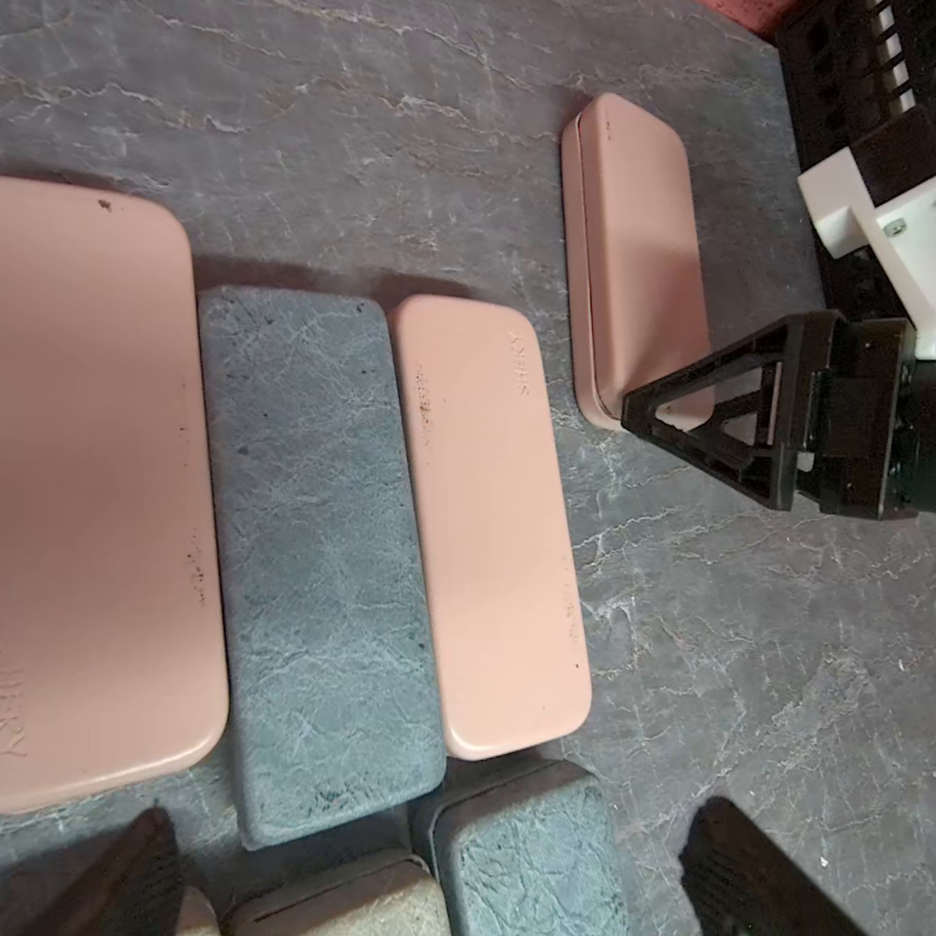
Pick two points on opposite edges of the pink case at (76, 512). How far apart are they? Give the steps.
Real span ≈ 16.2 cm
Edge pixels: (66, 185), (85, 794)
Apparent span = √((85 − 66)² + (794 − 185)²) = 609 px
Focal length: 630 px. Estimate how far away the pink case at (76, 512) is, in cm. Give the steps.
Depth = focal length × real span / apparent span = 630 × 16.2 / 609 = 16.8 cm
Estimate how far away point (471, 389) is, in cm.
24.6
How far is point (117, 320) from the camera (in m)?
0.188
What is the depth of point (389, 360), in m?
0.226
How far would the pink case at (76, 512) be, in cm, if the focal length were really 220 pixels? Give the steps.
Depth = focal length × real span / apparent span = 220 × 16.2 / 609 = 5.9 cm
